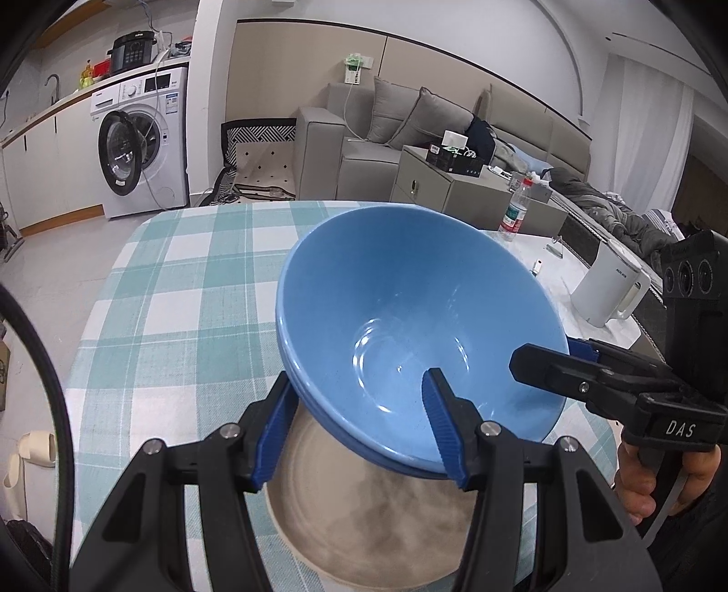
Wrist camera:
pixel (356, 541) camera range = 15.2 cm
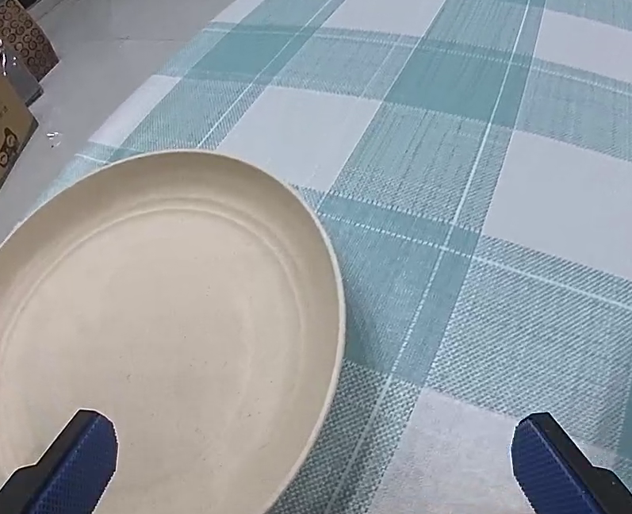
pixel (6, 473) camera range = 16.7 cm
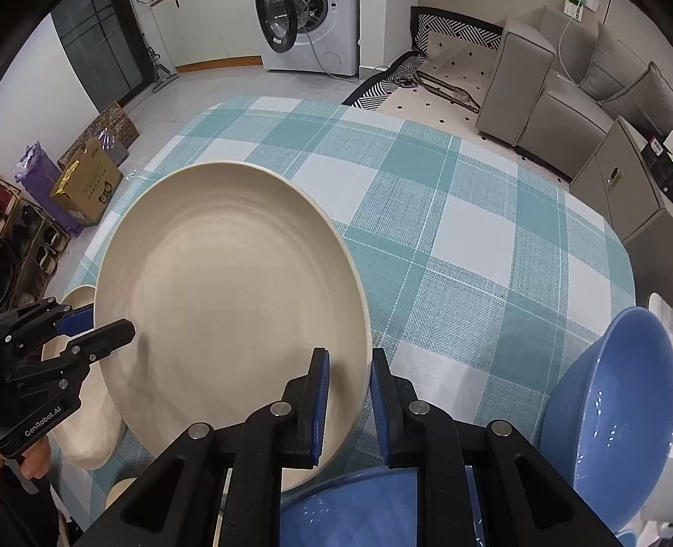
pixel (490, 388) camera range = 16.7 cm
